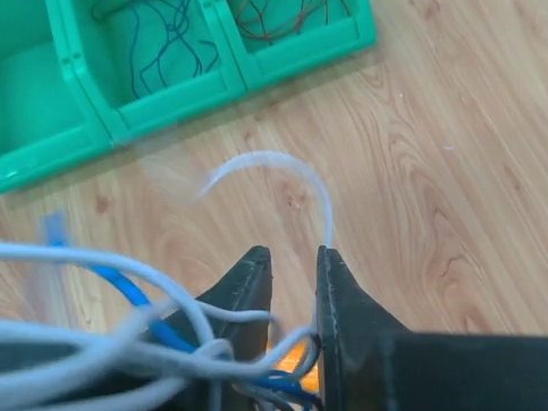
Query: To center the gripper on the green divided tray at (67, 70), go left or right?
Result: left
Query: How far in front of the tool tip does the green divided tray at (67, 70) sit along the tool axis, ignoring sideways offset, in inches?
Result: 9.5 in
